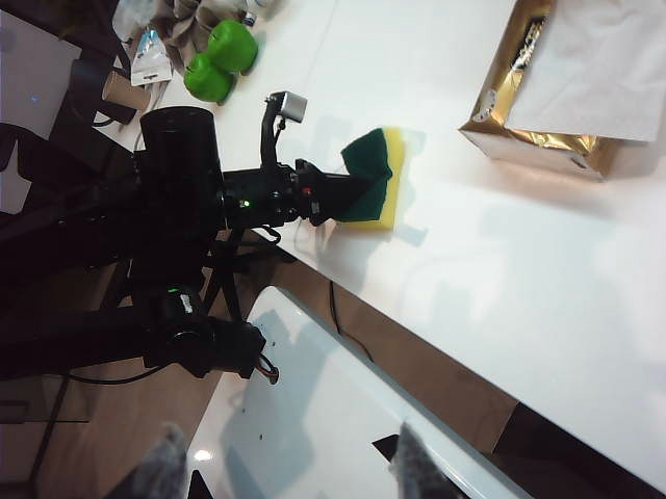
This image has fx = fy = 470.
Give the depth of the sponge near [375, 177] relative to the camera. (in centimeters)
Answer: It's roughly 48.9 cm from the lens.
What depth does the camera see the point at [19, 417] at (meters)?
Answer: Close to 3.452 m.
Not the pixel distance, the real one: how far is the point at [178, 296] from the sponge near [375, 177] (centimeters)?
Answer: Best guess: 25.0 cm.
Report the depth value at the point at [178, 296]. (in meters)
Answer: The camera is 0.519 m from the point at [178, 296].
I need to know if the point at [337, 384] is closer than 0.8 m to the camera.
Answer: Yes.
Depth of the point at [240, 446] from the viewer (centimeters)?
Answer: Depth: 57.0 cm.
